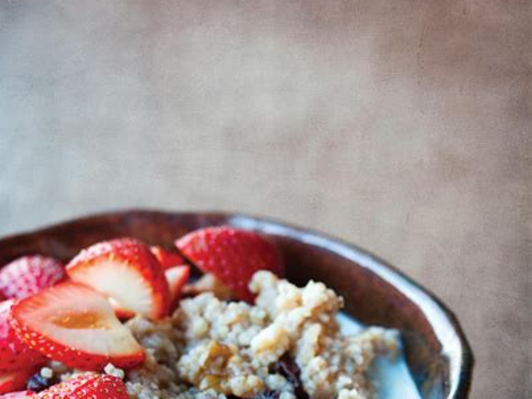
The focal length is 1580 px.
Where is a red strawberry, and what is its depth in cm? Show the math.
Location: (75, 328)
Opposite edges: (15, 304), (144, 354)
Apparent size = √((144 − 15)² + (354 − 304)²) = 138 px
Actual size ≈ 3.4 cm
Distance from the camera = focal length × actual size / apparent size = 1580 × 3.4 / 138 = 38.9 cm
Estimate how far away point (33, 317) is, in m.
0.388
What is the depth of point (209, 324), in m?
0.405
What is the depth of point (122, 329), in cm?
39.1
